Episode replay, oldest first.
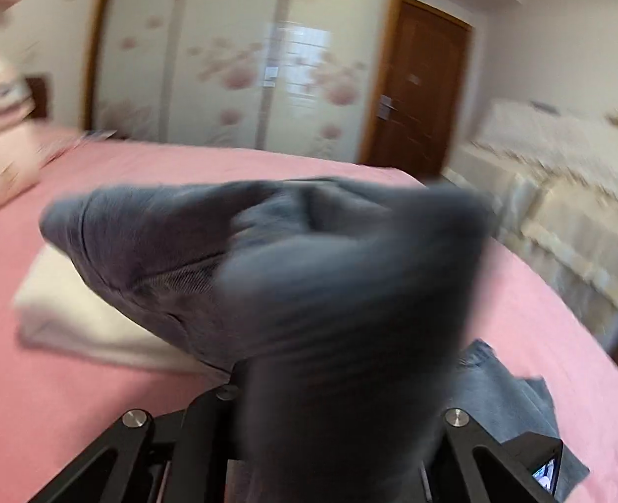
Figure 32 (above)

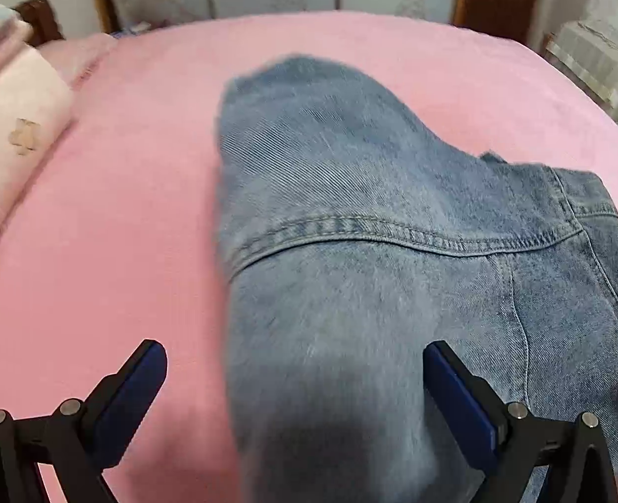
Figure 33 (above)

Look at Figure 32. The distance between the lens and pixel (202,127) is 1.9 meters.
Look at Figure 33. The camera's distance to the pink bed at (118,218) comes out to 0.3 meters.
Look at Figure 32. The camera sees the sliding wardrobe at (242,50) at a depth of 1.7 meters.
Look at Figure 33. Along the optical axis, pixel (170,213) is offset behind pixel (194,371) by 0.1 meters.
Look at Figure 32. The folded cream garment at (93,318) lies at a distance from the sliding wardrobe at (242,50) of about 2.0 meters.
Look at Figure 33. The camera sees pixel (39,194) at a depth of 0.4 meters.
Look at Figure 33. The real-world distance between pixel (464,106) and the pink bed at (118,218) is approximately 0.7 meters.
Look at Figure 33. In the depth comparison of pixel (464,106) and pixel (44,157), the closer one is pixel (44,157).
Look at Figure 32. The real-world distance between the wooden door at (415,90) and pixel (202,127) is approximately 1.9 meters.
